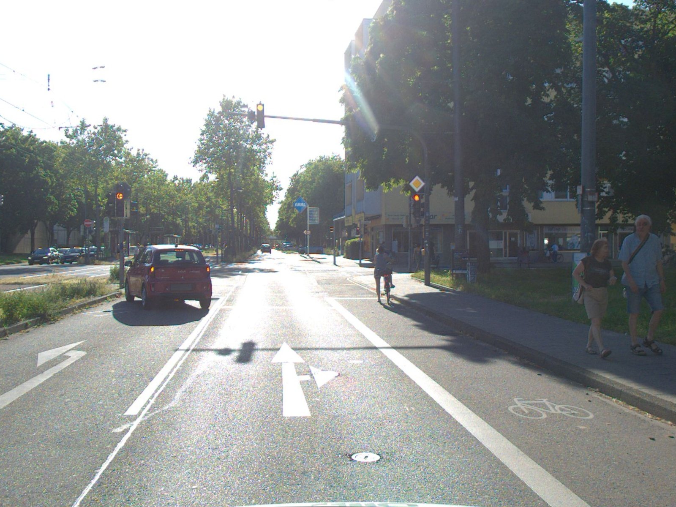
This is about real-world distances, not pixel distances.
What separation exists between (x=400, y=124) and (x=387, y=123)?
0.81 meters

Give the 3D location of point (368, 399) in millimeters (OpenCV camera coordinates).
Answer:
(315, 1457, 7144)

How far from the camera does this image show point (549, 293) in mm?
18332

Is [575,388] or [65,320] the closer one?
[575,388]

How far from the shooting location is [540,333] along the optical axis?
1135 centimetres

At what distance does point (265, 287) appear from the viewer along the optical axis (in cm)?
2442

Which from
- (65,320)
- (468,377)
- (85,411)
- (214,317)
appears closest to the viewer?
(85,411)

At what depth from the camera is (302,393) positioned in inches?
289

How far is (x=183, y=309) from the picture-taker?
16.1m

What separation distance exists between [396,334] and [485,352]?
2275 millimetres

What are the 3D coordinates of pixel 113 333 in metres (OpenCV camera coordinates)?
(-3.87, 1.32, 11.70)

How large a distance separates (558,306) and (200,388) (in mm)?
9758

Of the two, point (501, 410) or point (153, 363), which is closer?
point (501, 410)

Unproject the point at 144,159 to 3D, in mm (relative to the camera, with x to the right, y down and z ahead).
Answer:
(-21559, -10019, 75715)

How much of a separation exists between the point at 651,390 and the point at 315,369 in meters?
3.88

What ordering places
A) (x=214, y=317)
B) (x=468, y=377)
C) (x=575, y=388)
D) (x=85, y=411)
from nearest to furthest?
(x=85, y=411)
(x=575, y=388)
(x=468, y=377)
(x=214, y=317)

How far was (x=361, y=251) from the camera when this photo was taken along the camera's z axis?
2117 inches

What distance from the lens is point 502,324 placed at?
1280 cm

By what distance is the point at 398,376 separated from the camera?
8.34m

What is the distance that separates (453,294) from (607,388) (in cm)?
1178

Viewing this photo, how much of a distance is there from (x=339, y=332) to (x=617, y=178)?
21.4 metres

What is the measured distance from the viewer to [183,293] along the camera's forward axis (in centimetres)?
1601

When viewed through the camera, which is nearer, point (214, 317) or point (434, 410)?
point (434, 410)
